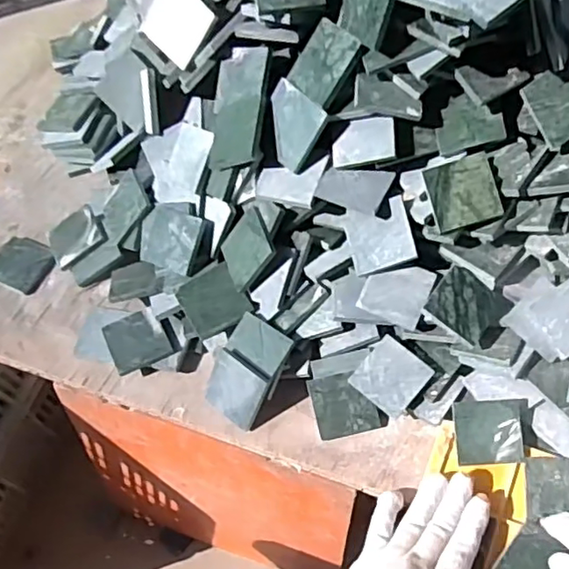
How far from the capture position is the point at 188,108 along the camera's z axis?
1.861 feet

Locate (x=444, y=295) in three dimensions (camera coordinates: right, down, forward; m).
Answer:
(0.124, 0.012, 0.454)

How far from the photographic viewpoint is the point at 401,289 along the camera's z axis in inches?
18.46

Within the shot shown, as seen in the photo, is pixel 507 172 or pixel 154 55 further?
pixel 154 55

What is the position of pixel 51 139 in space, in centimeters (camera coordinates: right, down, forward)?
(-22.1, -13.0, 64.7)

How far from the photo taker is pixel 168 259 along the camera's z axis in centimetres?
53.5

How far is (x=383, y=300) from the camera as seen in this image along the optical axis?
467mm

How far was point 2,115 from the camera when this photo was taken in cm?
71.9

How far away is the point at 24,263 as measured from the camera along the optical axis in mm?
585

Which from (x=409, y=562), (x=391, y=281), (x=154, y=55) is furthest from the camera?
(x=154, y=55)

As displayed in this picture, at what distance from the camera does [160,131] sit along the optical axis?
0.571 m

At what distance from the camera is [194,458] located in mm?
697

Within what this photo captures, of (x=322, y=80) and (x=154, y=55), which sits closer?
(x=322, y=80)

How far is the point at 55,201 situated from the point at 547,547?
544mm

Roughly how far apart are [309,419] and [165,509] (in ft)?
1.547

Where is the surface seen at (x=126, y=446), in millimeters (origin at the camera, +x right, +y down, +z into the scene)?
(-195, 208, 744)

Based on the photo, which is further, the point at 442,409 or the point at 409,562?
the point at 442,409

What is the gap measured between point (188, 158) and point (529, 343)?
0.319m

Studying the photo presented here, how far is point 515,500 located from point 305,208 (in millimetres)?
273

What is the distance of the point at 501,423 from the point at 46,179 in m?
0.498

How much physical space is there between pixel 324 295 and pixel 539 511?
235 millimetres

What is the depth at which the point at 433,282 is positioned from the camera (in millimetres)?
471

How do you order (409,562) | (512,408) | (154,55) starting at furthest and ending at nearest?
1. (154,55)
2. (512,408)
3. (409,562)
